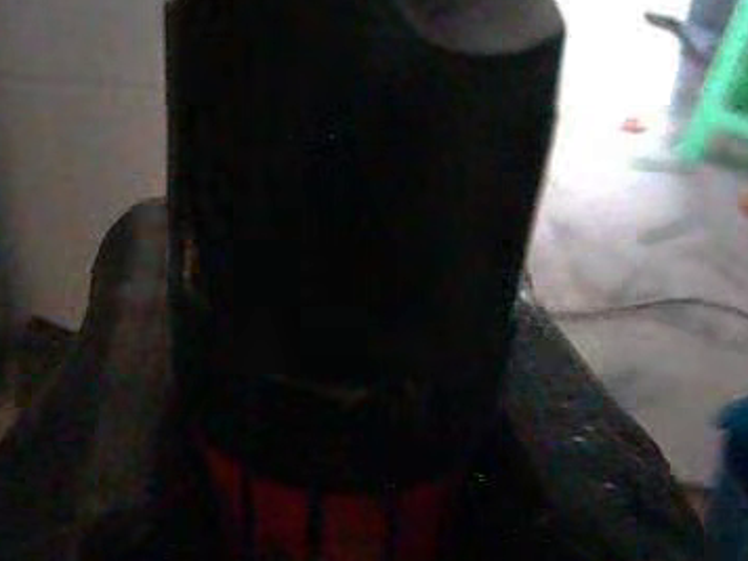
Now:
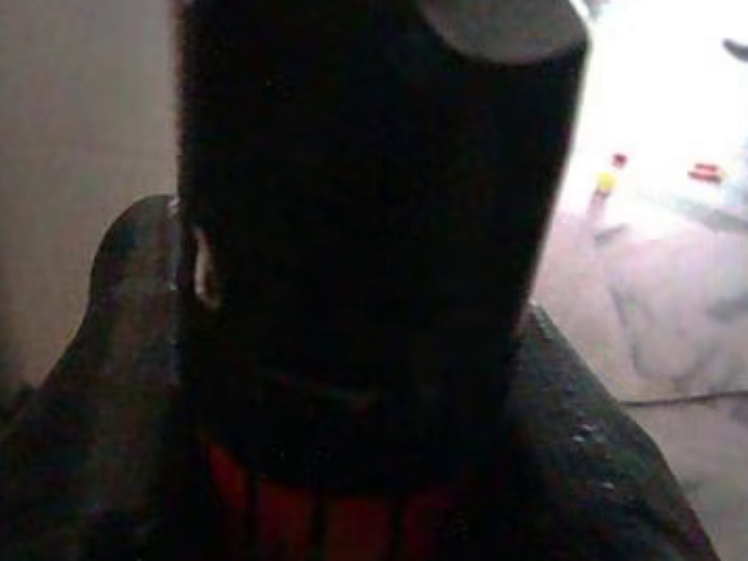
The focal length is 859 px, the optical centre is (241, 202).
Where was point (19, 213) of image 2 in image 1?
[35, 148]
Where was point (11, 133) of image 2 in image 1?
[30, 73]
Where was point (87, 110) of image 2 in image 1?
[102, 48]
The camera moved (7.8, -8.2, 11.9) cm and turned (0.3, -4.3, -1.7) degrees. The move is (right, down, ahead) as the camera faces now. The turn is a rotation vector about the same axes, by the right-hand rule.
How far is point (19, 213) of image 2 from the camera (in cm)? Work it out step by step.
Same point in image 1: (35, 148)
Lens distortion: small
Corrected for the turn = (35, 148) rotated by (-0.3, 4.3, 1.7) degrees = (104, 148)
Parallax in x = 104 - 19 = 85 px
Pixels from centre = 104 - 241 = -137 px
Depth = (focal length * move right - pixels from centre * move ahead) / parallax = (859 * 7.8 - (-137) * 11.9) / 85 = (6700.2 - (-1630.3)) / 85 = 8330.5 / 85 = 98.0 cm
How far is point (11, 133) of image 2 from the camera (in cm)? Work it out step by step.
Same point in image 1: (30, 73)
Lens distortion: small
Corrected for the turn = (30, 73) rotated by (-0.3, 4.3, 1.7) degrees = (101, 74)
Parallax in x = 101 - 11 = 90 px
Pixels from centre = 101 - 241 = -140 px
Depth = (focal length * move right - pixels from centre * move ahead) / parallax = (859 * 7.8 - (-140) * 11.9) / 90 = (6700.2 - (-1666)) / 90 = 8366.2 / 90 = 93.0 cm
